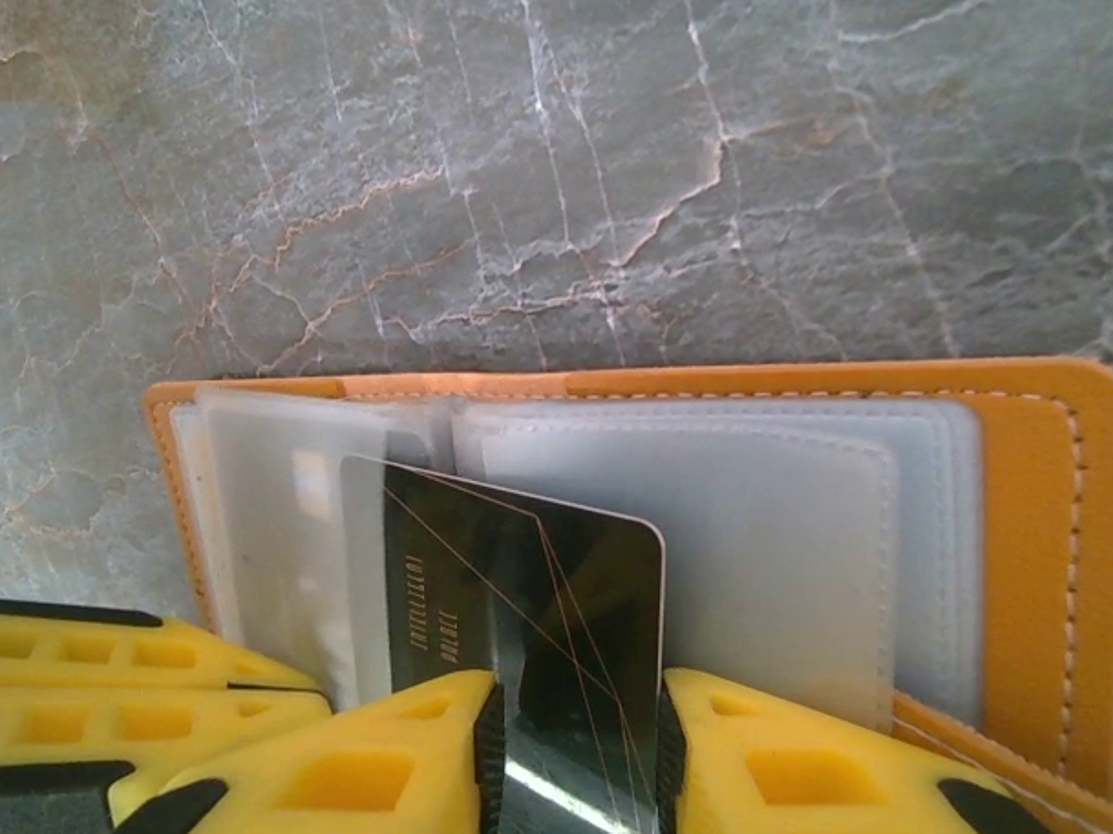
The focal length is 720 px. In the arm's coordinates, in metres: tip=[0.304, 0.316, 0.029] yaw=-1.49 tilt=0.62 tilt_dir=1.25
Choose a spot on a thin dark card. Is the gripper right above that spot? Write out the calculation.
Thin dark card: pixel (536, 589)
Going straight down, the gripper lands at: (584, 698)
Error right in the image ≈ -0.007 m
Error up in the image ≈ 0.014 m
Image right, in the arm's axes = (cos(yaw), sin(yaw)) = (cos(-1.49), sin(-1.49)) = (0.081, -0.997)
Image up, in the arm's axes = (-sin(yaw), cos(yaw)) = (0.997, 0.081)
Move = error right · image right + error up · image up = -0.007 · (0.081, -0.997) + 0.014 · (0.997, 0.081) = (0.013, 0.008) m
New position = tip + move = (0.304, 0.316) + (0.013, 0.008) = (0.317, 0.324) m
Length of the move = √(0.013² + 0.008²) = 0.015 m
Lined up (within 0.02 m)? 0.015 < 0.02, so yes
